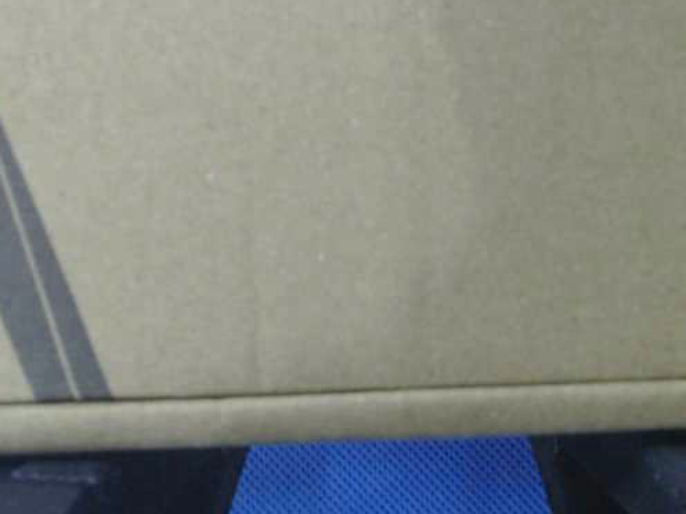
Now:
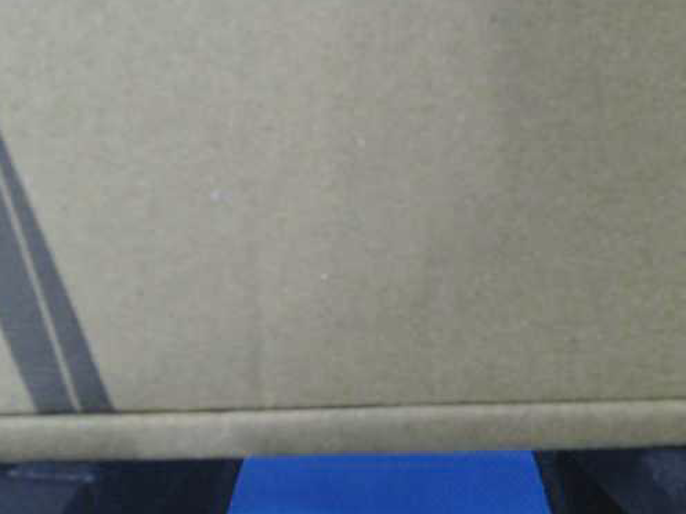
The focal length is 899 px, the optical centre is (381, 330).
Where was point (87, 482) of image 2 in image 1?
on the gripper
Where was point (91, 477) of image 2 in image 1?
on the gripper
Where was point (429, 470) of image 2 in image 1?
out of view
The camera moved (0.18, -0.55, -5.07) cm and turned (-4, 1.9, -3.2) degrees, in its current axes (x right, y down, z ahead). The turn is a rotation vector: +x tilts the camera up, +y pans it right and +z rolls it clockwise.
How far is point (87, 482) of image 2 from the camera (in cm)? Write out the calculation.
Match in image 1: it moves with the camera, so can't triangulate
Estimated depth ≈ 9.1 cm
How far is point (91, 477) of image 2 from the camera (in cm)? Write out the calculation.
Match in image 1: it moves with the camera, so can't triangulate
Estimated depth ≈ 9.2 cm
